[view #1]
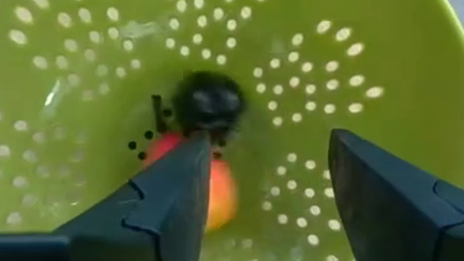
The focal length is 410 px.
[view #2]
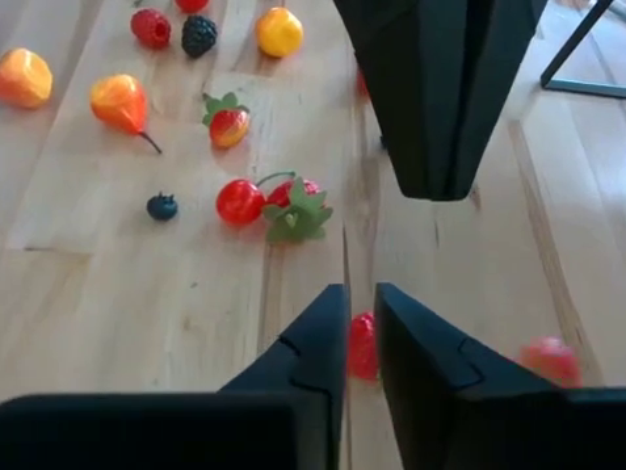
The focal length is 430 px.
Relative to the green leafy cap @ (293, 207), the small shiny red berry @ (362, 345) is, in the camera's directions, 3 centimetres to the right, 7 centimetres down and 1 centimetre back.
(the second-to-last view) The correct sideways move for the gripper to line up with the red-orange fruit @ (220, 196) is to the left.
